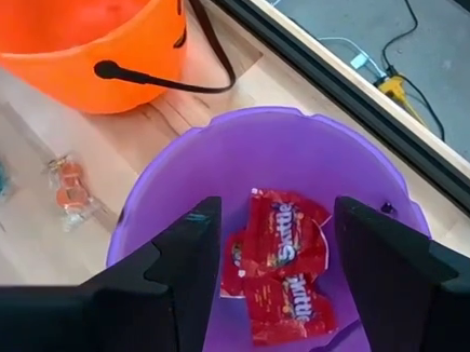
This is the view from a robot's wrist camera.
Considering only the image's vertical axis, the way the red packet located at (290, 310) lies from the purple bucket located at (263, 147) is down.
The correct sideways move for the gripper to line up with the red packet is to the right.
